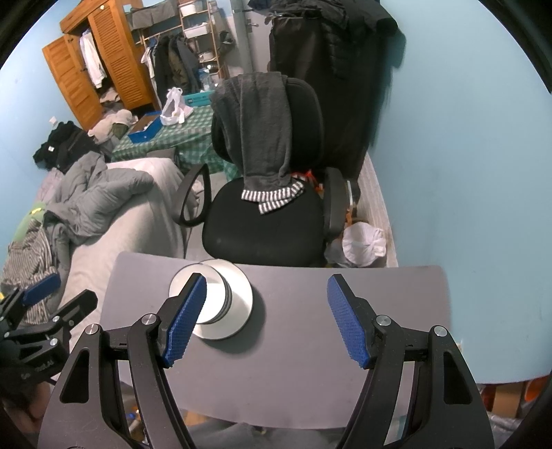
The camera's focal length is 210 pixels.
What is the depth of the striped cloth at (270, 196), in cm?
83.6
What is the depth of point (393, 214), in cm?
77.2
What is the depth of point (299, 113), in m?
0.664
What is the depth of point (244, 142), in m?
0.776
